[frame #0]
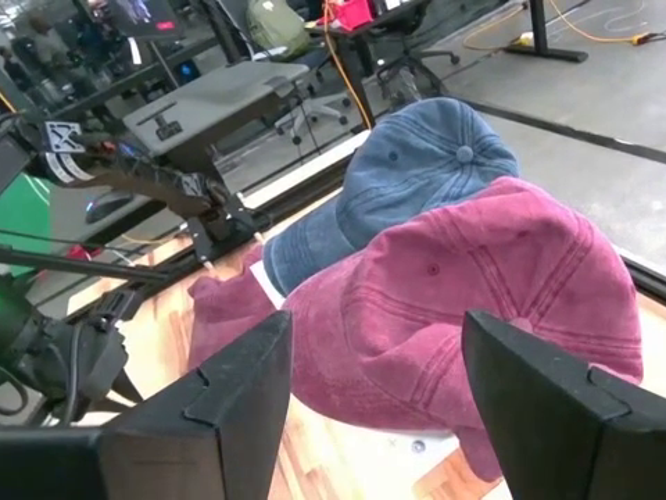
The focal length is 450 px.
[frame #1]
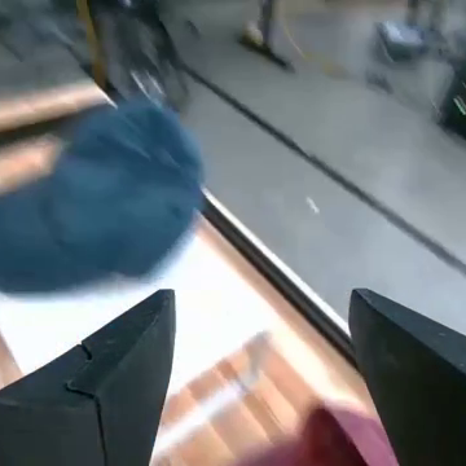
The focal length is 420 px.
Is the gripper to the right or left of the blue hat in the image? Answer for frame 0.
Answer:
left
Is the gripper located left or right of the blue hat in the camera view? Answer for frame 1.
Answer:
right
